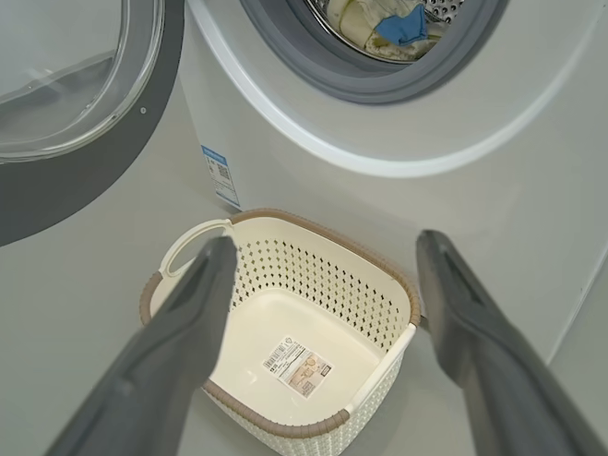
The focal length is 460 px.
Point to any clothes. 384,23
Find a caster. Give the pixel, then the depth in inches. The camera can't see the caster from here.
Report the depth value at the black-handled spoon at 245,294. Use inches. I can't tell, because I don't see any black-handled spoon.
